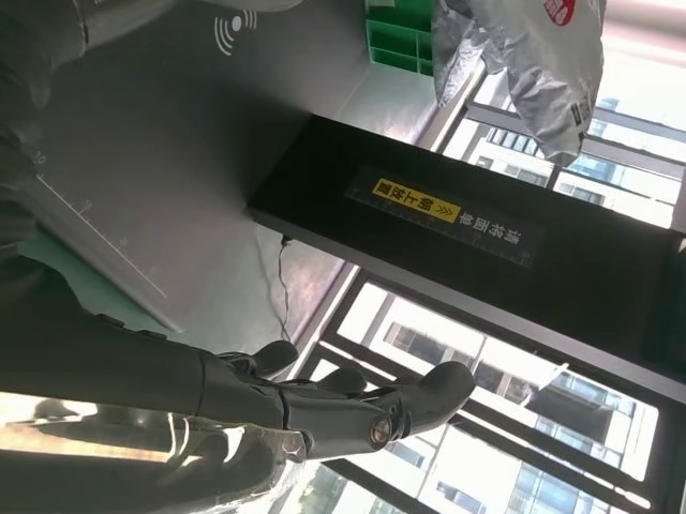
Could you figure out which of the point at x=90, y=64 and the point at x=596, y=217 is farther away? the point at x=596, y=217
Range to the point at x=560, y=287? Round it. 0.44m
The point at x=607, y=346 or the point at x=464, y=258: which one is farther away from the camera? the point at x=464, y=258
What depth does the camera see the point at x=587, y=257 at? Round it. 0.44m
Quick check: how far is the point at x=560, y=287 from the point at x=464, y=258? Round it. 0.09m
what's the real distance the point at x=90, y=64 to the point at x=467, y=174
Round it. 0.37m
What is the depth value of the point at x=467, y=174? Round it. 0.51m
